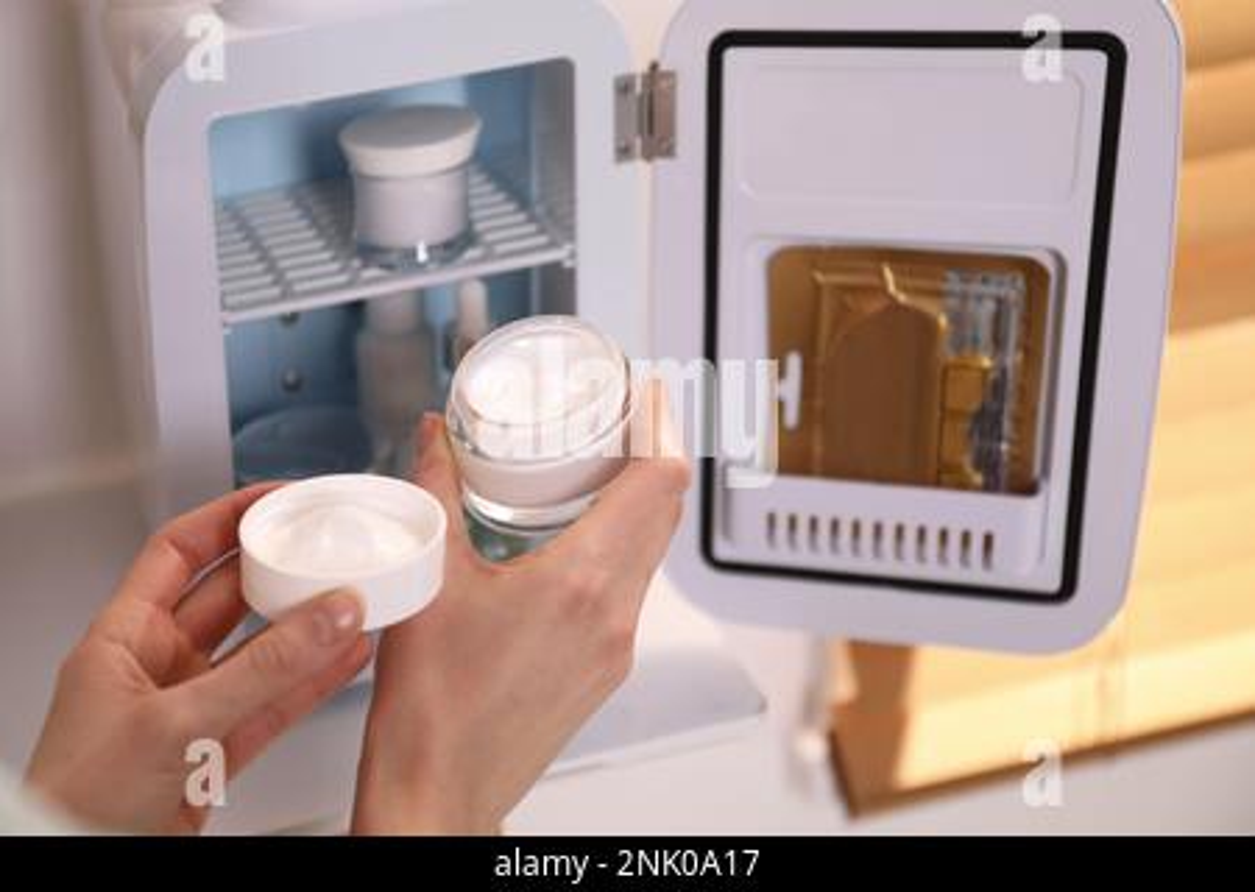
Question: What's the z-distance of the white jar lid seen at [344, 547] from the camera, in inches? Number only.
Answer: 37.1

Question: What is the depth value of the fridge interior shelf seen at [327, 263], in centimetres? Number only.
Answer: 107.4

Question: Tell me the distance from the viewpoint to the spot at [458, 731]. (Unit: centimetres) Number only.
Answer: 94.0

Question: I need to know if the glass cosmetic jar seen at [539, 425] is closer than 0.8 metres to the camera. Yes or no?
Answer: No

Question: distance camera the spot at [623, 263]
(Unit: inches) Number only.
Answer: 42.6

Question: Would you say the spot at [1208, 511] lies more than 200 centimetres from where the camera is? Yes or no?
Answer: No

